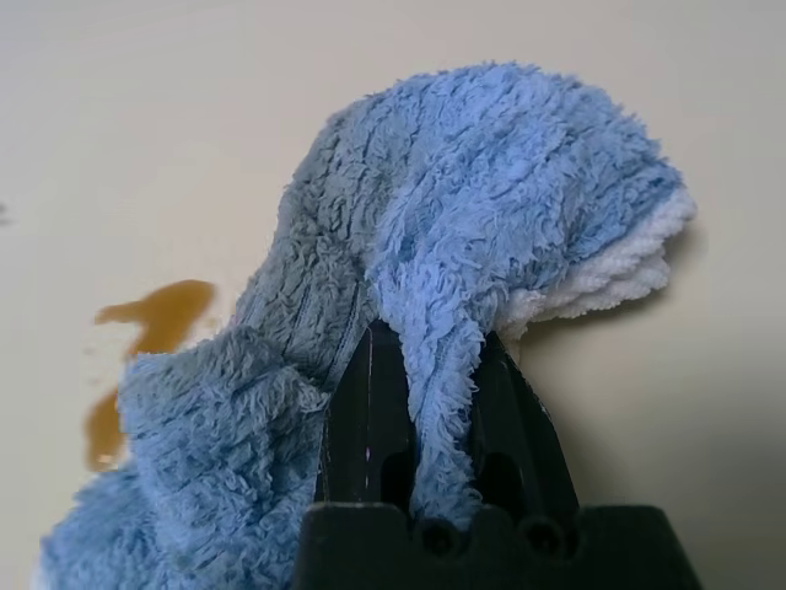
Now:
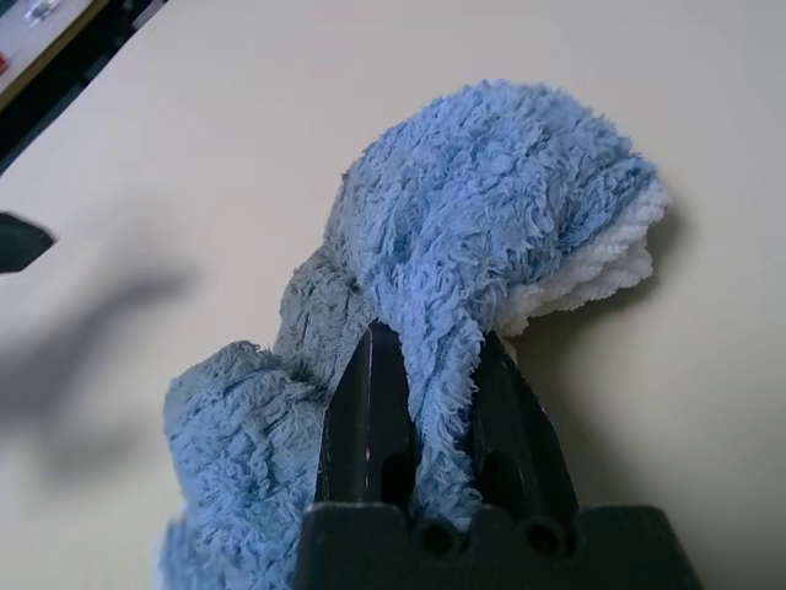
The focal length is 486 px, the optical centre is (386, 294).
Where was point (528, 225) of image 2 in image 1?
moved
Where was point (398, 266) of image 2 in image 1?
moved
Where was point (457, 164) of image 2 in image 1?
moved
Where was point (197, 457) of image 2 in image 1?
moved
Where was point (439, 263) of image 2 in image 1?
moved
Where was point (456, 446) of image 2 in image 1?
on the gripper
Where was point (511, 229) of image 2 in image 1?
moved
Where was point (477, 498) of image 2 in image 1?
on the gripper
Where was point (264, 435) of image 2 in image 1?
moved
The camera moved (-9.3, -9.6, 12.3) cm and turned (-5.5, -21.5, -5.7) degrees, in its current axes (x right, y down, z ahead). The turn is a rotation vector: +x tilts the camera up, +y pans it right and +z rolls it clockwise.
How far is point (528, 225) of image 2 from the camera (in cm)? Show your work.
In image 1: it moved, so can't triangulate
Estimated depth: about 9.7 cm
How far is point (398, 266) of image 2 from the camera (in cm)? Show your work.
In image 1: it moved, so can't triangulate
Estimated depth: about 10.4 cm
